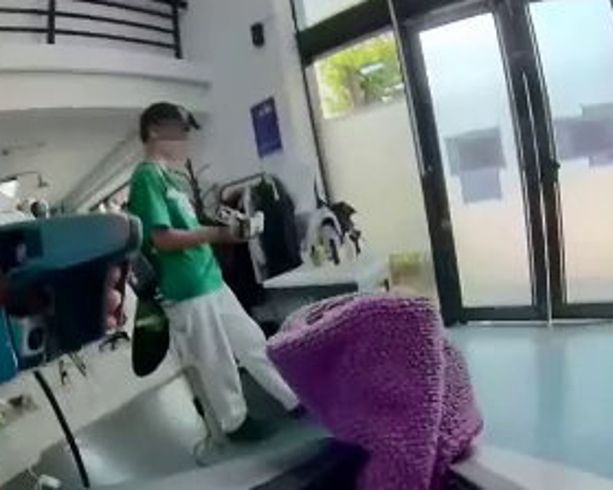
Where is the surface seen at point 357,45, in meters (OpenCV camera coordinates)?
(0.343, -1.653, 2.529)

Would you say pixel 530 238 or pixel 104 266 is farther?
pixel 530 238

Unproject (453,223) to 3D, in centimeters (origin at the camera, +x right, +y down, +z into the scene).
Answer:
(110.7, -18.3, 234.8)

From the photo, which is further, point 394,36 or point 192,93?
point 192,93

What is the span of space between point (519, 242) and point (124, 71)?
3416 mm

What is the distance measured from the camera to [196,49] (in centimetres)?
321.4

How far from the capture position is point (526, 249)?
203.3cm

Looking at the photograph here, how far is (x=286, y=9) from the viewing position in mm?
2720

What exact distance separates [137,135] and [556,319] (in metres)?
4.807

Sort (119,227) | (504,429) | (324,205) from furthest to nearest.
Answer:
(324,205)
(504,429)
(119,227)

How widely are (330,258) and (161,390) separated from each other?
1961 mm

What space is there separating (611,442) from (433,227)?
1853 mm

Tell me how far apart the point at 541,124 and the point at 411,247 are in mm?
1349

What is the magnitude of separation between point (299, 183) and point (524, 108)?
1.726 metres

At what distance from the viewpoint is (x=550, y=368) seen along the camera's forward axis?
1498 millimetres

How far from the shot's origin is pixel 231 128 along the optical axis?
3.102 meters

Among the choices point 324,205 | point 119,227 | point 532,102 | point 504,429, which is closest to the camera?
point 119,227

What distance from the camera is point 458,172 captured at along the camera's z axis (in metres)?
2.254

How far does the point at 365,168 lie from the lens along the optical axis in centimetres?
269.2

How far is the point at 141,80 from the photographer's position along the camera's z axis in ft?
9.015

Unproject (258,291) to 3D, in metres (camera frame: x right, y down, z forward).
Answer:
(-0.413, 0.384, 2.838)

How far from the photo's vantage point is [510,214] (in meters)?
2.065

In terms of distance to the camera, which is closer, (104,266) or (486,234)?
(104,266)
